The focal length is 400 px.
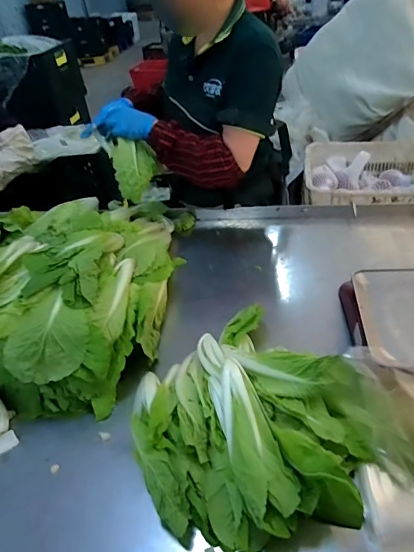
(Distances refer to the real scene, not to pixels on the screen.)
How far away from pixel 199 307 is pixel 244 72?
560mm

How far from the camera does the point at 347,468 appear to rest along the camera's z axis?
605mm

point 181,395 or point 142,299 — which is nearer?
point 181,395

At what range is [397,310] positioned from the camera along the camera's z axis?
2.378ft

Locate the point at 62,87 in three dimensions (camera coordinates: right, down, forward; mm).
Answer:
(-738, -964, 2046)

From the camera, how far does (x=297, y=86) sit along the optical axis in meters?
2.046

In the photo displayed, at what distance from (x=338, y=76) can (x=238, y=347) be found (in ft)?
5.182

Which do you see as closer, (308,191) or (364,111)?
(308,191)

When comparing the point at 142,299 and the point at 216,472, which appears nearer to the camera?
the point at 216,472

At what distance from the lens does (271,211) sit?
118.0 centimetres

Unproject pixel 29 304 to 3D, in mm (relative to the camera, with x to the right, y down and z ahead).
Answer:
(-335, 53, 755)

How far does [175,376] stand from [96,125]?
75.1 centimetres

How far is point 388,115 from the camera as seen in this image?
1700 mm

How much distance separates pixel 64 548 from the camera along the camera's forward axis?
1.911ft

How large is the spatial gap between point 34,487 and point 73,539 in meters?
0.116

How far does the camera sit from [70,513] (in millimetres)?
622

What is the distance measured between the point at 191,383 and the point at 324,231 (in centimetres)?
62.2

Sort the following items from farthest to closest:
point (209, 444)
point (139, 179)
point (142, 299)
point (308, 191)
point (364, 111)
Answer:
point (364, 111) > point (308, 191) > point (139, 179) > point (142, 299) > point (209, 444)

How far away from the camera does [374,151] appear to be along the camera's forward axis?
1522mm

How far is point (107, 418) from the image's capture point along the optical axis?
2.463 feet

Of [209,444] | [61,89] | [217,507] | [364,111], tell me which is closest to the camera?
[217,507]

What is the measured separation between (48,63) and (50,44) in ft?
0.602

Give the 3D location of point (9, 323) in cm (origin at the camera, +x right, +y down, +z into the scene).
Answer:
(-36.3, 8.7, 73.7)
